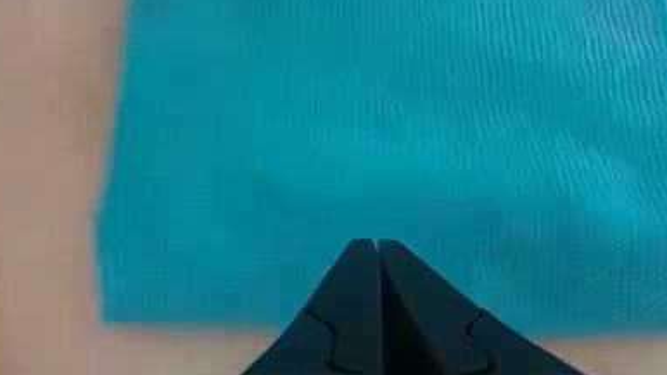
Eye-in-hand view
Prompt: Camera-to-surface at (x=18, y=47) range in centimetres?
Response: Roughly 18 cm

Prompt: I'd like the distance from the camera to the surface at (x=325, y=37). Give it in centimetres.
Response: Roughly 16 cm

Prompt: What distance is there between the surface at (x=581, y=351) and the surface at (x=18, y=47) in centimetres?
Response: Roughly 19 cm

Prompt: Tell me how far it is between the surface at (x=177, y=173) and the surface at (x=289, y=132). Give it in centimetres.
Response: Roughly 3 cm

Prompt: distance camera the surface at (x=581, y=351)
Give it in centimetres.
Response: Roughly 14 cm

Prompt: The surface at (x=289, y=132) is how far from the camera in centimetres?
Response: Roughly 15 cm

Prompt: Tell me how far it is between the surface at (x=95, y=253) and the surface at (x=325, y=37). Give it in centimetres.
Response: Roughly 9 cm

